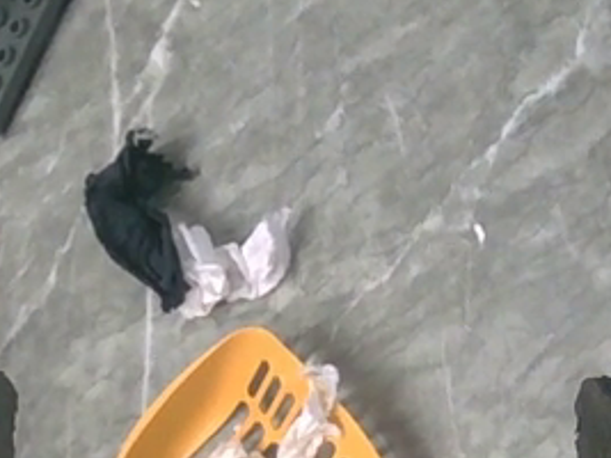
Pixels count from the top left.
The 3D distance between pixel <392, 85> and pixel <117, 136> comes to 14 centimetres.
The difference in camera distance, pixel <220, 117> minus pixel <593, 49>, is 7 centimetres.
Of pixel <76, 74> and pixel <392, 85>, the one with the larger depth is pixel <76, 74>.
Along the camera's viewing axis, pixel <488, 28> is 40 centimetres out.
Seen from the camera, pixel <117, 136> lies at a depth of 48 centimetres.
